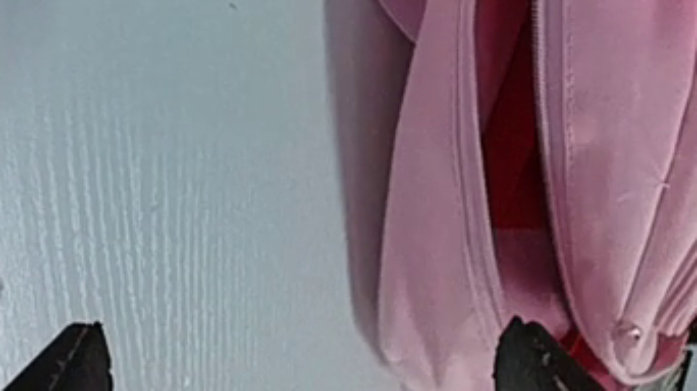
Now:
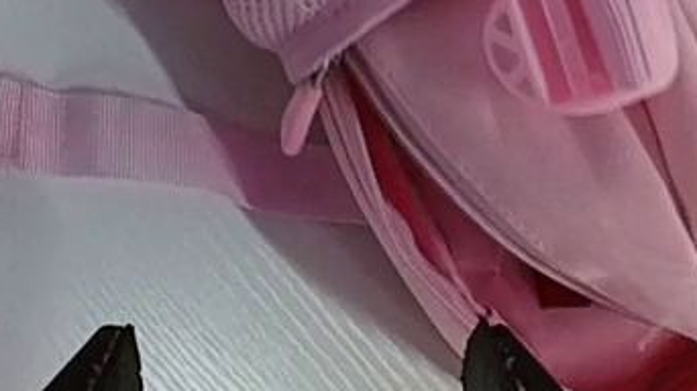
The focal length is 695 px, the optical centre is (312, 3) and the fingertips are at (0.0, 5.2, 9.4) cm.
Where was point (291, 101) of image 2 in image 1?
out of view
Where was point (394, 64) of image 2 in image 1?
out of view
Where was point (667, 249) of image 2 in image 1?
[656, 139]
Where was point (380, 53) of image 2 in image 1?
out of view
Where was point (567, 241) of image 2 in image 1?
[596, 88]
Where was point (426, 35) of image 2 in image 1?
out of view
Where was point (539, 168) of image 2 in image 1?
[624, 3]
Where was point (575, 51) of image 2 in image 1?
out of view
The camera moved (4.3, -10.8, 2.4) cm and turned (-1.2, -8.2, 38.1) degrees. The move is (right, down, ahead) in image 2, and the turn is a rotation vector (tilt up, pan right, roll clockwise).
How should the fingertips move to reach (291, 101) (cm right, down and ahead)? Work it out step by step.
In image 1: out of view, so can't triangulate
Depth by eye ~ 18.2 cm
Right of the camera = (x - centre x) * depth / focal length = (291 - 312) * 18.2 / 695 = -0.5 cm
Down from the camera = (y - centre y) * depth / focal length = (101 - 3) * 18.2 / 695 = 2.6 cm
Offset = (right, down, depth) - fingertips = (-0.5, 2.6, 18.2) - (0.0, 5.2, 9.4) = (-0.5, -2.6, 8.8) cm
Between the fingers? no
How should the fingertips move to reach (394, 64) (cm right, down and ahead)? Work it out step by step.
In image 1: out of view, so can't triangulate
Depth by eye ~ 16.0 cm
Right of the camera = (x - centre x) * depth / focal length = (394 - 312) * 16.0 / 695 = 1.9 cm
Down from the camera = (y - centre y) * depth / focal length = (64 - 3) * 16.0 / 695 = 1.4 cm
Offset = (right, down, depth) - fingertips = (1.9, 1.4, 16.0) - (0.0, 5.2, 9.4) = (1.9, -3.8, 6.6) cm
Between the fingers? no
